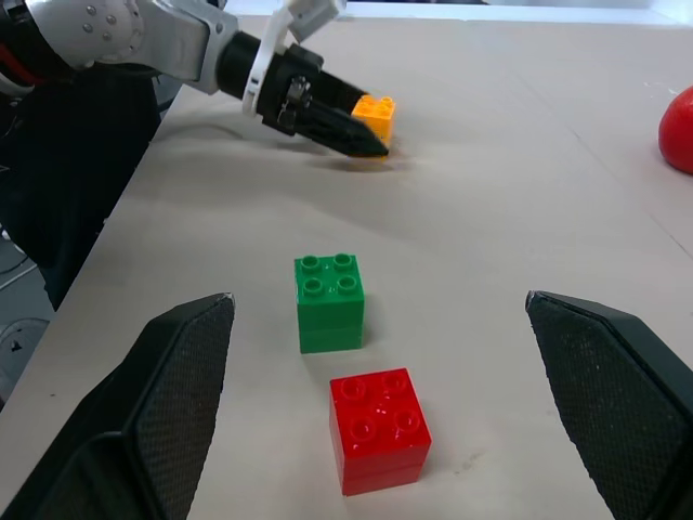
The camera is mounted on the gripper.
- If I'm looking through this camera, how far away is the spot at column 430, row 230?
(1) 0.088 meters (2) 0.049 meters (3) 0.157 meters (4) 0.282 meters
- 4
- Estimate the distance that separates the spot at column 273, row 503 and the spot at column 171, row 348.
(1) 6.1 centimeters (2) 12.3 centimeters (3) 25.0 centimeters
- 2
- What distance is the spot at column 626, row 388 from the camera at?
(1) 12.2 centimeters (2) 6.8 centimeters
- 2
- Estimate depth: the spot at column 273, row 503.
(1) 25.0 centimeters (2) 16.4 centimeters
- 2
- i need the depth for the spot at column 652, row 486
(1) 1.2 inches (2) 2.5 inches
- 2
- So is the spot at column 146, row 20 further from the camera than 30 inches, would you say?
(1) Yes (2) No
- 2
